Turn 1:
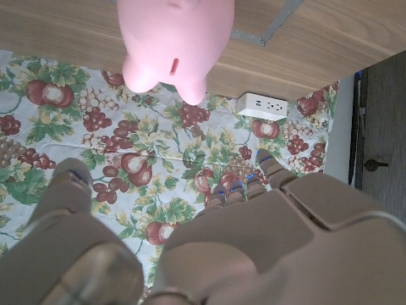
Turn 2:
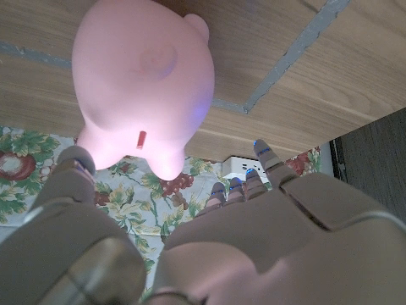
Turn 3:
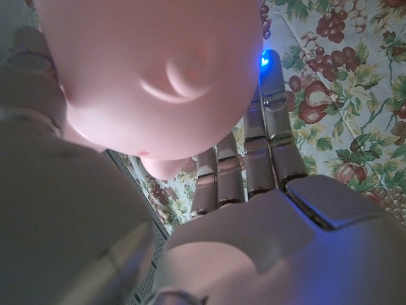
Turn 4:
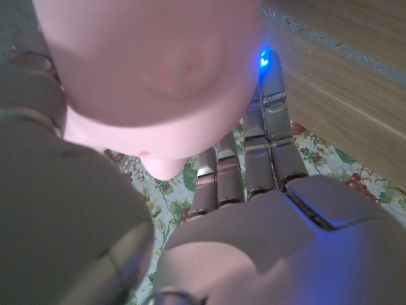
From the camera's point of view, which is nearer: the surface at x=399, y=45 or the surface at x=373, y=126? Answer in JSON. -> {"value": "surface at x=399, y=45"}
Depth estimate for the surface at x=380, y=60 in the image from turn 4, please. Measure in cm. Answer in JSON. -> {"value_cm": 24}
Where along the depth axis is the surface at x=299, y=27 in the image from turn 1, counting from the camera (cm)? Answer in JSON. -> {"value_cm": 27}
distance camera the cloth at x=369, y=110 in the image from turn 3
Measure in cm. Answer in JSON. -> {"value_cm": 39}
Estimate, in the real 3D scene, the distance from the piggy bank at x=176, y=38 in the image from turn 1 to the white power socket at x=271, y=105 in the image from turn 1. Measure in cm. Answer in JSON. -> {"value_cm": 43}
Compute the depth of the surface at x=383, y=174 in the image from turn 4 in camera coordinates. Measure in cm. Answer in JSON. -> {"value_cm": 41}
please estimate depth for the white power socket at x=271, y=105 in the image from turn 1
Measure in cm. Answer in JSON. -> {"value_cm": 54}
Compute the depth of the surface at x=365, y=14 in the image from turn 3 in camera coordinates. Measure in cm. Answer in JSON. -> {"value_cm": 37}
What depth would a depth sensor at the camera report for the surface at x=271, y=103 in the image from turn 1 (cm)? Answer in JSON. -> {"value_cm": 54}
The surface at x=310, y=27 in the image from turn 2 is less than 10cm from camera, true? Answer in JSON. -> {"value": false}
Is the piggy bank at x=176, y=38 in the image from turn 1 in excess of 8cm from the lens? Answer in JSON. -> {"value": true}
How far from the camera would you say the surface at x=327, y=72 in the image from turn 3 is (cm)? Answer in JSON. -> {"value_cm": 41}
